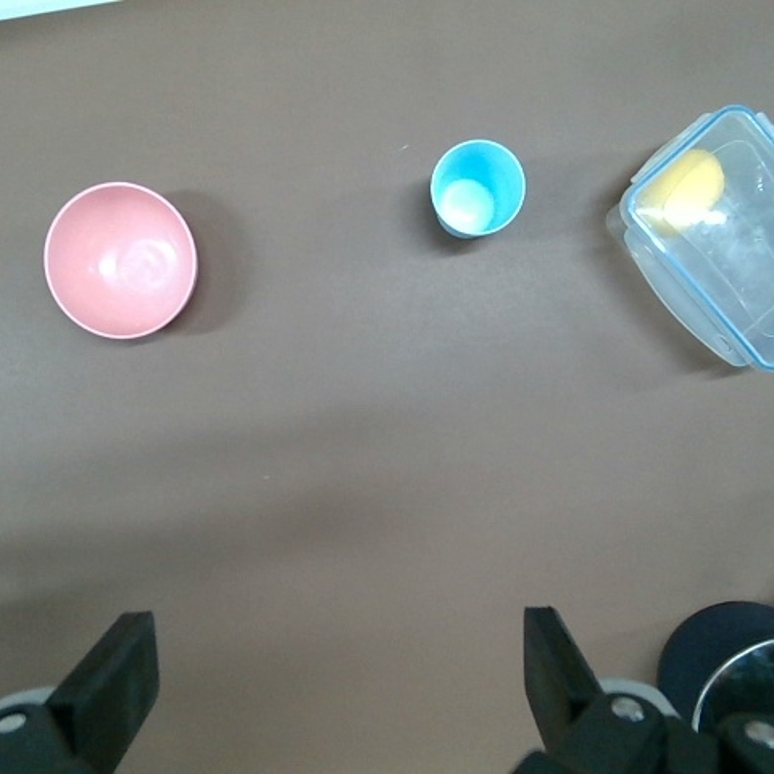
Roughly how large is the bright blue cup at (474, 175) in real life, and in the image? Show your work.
True span: about 8.1 cm
Opposite edges: (463, 142), (493, 233)
Apparent span = sqrt((493 - 463)^2 + (233 - 142)^2) = 96 px
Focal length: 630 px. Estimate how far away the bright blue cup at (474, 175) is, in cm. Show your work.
Distance = focal length * true span / apparent span = 630 * 8.1 / 96 = 53.2 cm
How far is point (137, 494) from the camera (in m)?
0.61
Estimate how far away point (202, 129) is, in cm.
57.8
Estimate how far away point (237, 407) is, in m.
0.60
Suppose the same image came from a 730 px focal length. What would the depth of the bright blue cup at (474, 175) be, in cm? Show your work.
Distance = focal length * true span / apparent span = 730 * 8.1 / 96 = 61.6 cm
